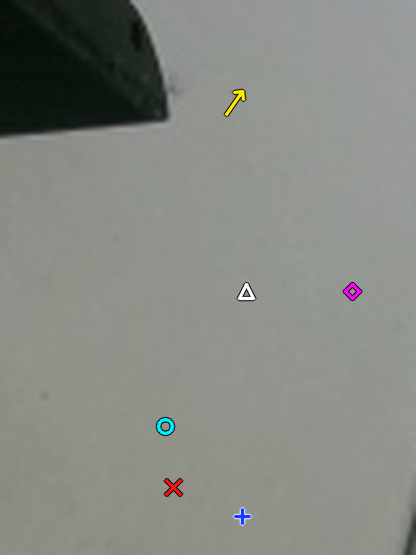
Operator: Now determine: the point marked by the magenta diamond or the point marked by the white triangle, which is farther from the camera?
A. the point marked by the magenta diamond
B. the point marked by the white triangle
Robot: A. the point marked by the magenta diamond
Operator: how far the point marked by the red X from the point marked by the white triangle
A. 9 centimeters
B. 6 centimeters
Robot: B. 6 centimeters
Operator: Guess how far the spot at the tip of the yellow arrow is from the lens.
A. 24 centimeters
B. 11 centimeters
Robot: A. 24 centimeters
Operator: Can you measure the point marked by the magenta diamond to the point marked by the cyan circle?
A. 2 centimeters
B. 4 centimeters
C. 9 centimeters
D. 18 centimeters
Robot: C. 9 centimeters
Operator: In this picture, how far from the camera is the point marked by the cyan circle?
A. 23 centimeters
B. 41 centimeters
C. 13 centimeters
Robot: A. 23 centimeters
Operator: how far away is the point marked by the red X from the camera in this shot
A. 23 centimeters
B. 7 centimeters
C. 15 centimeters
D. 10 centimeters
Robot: A. 23 centimeters
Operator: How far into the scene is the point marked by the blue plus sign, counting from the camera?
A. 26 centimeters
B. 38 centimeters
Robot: A. 26 centimeters
